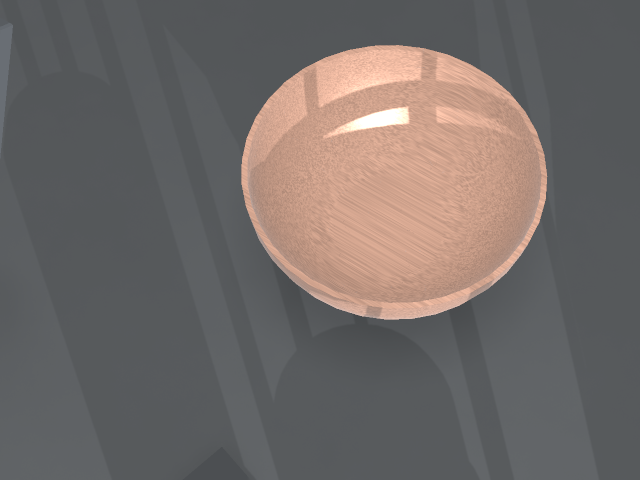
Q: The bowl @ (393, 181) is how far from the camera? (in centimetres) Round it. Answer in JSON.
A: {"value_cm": 64}
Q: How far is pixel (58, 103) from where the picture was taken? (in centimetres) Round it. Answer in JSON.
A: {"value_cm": 67}
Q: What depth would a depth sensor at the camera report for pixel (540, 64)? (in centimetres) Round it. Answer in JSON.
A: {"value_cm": 68}
